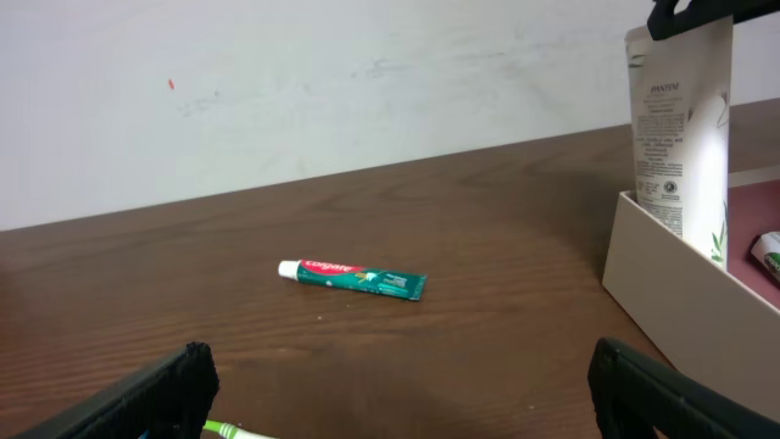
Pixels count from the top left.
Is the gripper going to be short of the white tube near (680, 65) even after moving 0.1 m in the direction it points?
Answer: yes
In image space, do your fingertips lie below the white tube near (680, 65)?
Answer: yes
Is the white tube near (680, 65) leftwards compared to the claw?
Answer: no
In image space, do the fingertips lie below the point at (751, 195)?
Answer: yes
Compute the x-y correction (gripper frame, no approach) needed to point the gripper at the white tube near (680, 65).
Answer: 0.163 m right, 0.054 m up
